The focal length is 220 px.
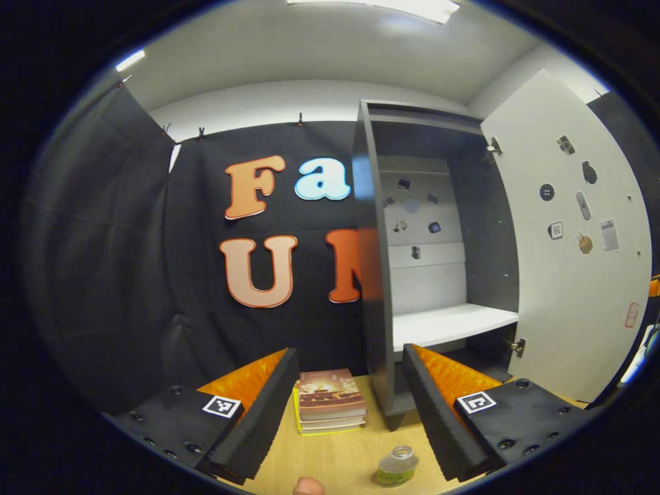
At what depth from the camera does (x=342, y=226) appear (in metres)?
0.896

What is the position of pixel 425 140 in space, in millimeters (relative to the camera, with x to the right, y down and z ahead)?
(300, -397, 586)

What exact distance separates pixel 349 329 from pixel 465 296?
1.548 feet

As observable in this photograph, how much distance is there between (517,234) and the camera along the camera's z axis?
0.394 metres

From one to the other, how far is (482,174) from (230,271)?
1028 millimetres

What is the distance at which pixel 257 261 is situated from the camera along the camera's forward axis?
874 mm

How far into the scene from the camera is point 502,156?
0.401 m

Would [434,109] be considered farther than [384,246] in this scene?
Yes

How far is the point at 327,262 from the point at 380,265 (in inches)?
18.95

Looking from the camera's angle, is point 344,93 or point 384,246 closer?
point 384,246

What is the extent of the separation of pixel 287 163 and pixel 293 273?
0.572 m

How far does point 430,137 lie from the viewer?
0.552 m

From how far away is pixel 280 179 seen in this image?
3.078 feet

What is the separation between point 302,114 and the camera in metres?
1.036

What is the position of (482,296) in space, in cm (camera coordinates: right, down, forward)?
(48.5, 17.9, 56.3)

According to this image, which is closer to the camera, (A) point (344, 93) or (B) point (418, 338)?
(B) point (418, 338)

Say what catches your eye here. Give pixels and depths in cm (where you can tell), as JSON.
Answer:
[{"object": "bottle", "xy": [397, 467]}, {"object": "white shelf", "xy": [451, 323], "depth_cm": 45.2}, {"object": "grey cabinet", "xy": [382, 261], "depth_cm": 38.9}, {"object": "wooden desk", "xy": [348, 454]}]

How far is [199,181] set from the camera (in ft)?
3.013
